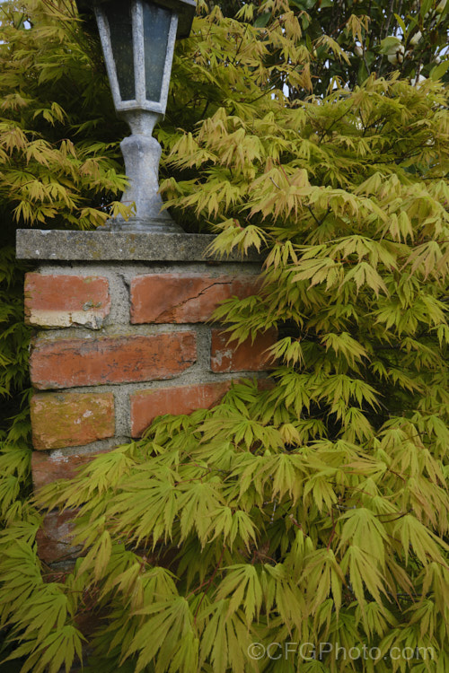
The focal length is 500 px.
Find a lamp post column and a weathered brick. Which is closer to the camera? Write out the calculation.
Lamp post column: pixel (143, 178), depth ≈ 73.9 cm
Weathered brick: pixel (110, 359), depth ≈ 66.0 cm
Comparison: 66.0 < 73.9
Answer: weathered brick
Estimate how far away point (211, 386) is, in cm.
72.5
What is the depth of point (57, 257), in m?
0.624
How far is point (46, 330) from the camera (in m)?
0.636
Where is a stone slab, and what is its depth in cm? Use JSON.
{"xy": [118, 247], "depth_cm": 65.4}
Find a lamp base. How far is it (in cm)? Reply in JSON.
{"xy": [142, 225], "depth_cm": 69.9}
